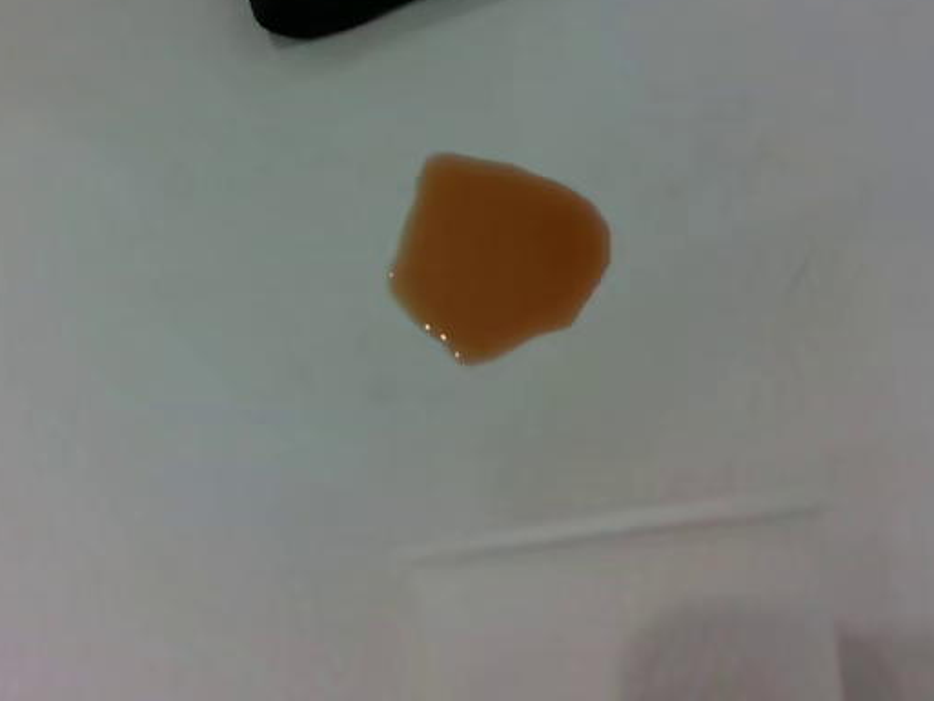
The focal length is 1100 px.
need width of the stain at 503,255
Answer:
4.3cm
